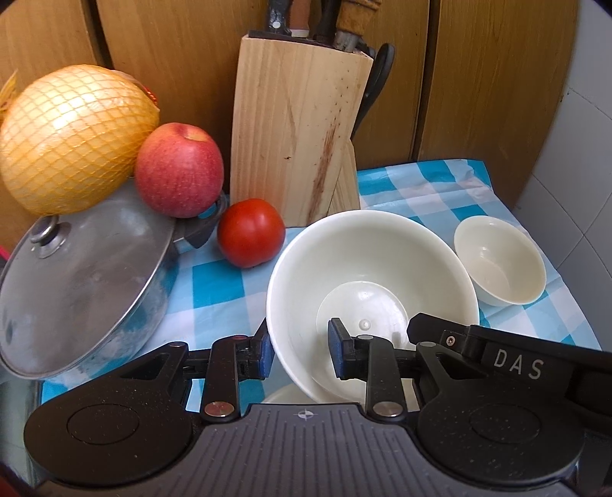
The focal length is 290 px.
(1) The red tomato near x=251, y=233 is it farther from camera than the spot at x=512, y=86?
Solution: No
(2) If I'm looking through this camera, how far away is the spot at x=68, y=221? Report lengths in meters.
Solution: 0.207 m
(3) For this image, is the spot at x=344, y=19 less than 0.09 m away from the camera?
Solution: No
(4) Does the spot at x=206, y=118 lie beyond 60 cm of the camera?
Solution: No
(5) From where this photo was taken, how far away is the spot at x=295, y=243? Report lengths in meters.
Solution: 0.145 m
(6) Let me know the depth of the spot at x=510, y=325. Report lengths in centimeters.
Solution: 23.6 cm
